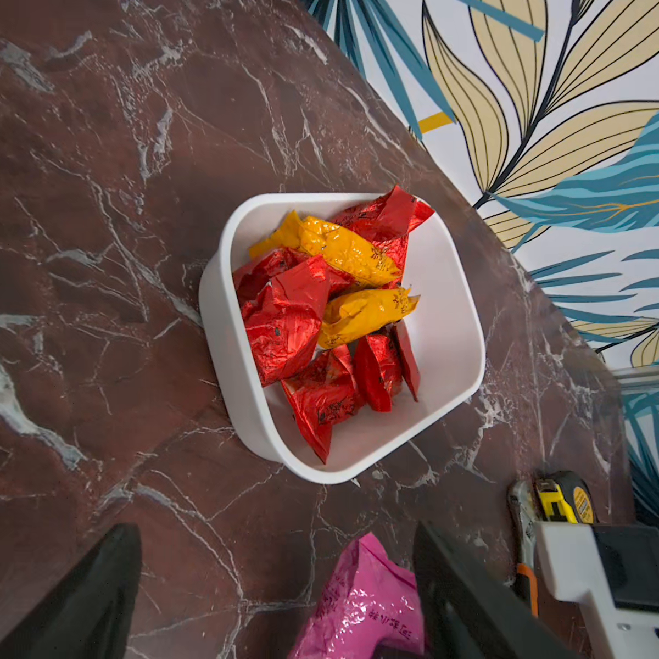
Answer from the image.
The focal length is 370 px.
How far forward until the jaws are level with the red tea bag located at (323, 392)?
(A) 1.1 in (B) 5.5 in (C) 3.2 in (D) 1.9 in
B
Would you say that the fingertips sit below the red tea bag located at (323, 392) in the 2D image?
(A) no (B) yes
B
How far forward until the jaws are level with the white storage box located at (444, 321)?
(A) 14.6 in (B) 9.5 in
B
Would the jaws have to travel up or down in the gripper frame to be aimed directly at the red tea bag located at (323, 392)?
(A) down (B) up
A
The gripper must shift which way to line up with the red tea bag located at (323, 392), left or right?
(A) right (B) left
A
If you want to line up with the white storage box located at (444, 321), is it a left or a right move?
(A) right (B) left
A
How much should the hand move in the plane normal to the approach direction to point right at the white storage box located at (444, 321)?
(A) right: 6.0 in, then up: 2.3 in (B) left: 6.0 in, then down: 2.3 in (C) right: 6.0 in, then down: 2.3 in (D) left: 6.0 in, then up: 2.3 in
C
